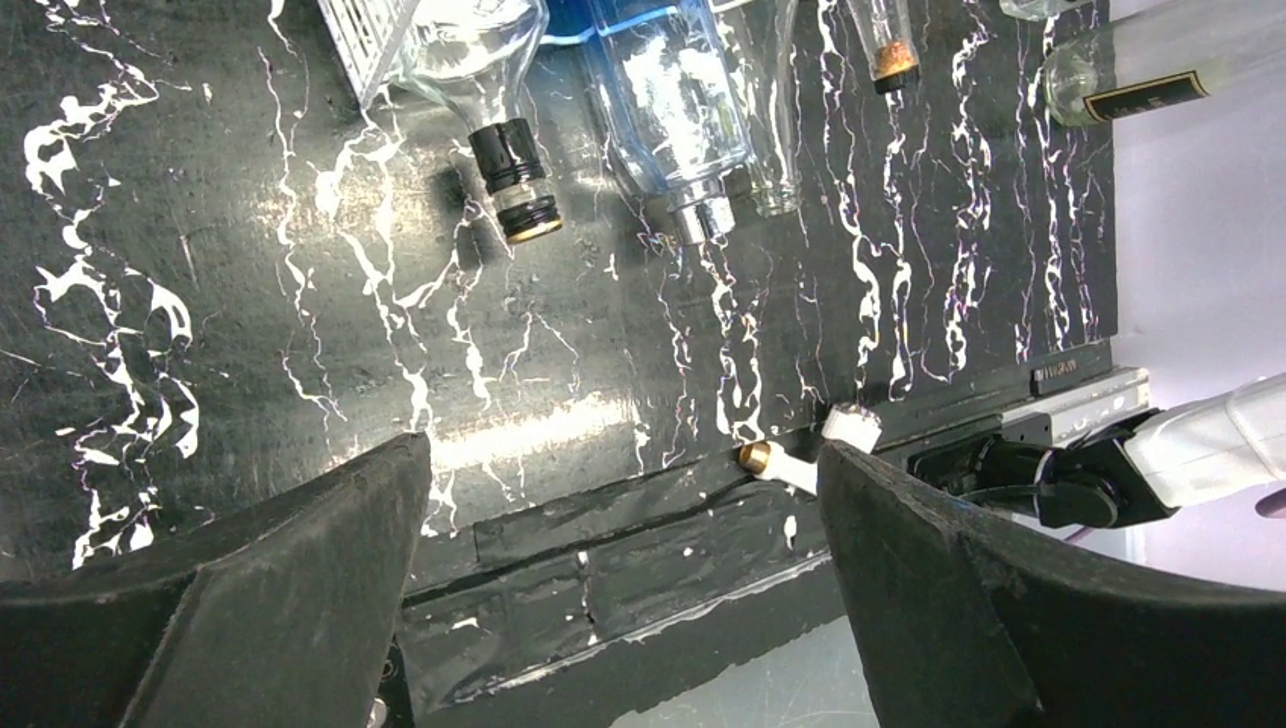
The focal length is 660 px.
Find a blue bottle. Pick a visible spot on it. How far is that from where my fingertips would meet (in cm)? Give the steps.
Where the fingertips would meet: pixel (620, 448), depth ≈ 14.9 cm
Blue bottle: pixel (654, 52), depth ≈ 32.3 cm
Ahead = object depth − fingertip depth = 32.3 − 14.9 = 17.4 cm
Right of the fingertips ≈ 1.4 cm
Down from the fingertips ≈ -17.5 cm
Distance = √(ahead² + right² + down²) = √(17.4² + 1.4² + (-17.5)²) = 24.7 cm
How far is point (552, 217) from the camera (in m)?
0.312
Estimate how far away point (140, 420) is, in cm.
28.9
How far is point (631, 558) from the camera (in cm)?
42.2
